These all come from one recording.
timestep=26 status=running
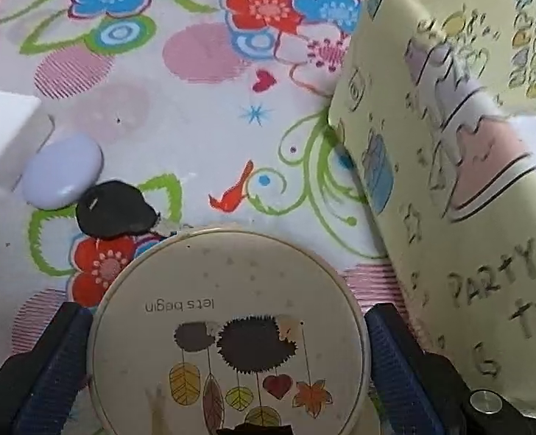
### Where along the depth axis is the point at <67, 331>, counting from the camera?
about 3.8 inches

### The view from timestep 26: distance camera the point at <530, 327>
about 3.6 inches

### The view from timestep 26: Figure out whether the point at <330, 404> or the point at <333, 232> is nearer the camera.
the point at <330, 404>

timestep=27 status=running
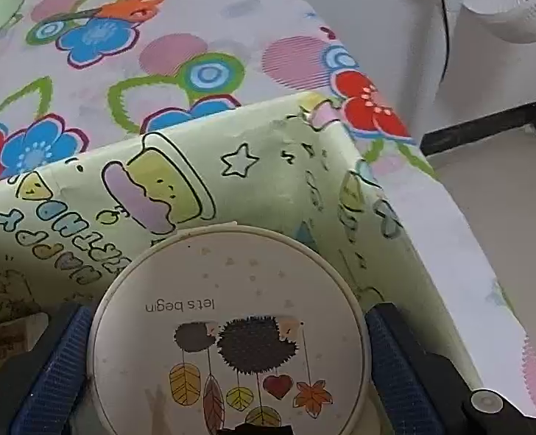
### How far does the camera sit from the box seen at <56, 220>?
about 5.9 inches

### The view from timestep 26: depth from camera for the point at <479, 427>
about 2.8 inches

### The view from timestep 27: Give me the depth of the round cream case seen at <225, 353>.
about 4.3 inches

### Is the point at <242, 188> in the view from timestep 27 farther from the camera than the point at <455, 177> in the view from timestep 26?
yes

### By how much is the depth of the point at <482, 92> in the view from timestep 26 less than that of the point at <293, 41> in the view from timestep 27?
8.7 inches

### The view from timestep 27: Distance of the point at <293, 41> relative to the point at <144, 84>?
about 4.6 inches

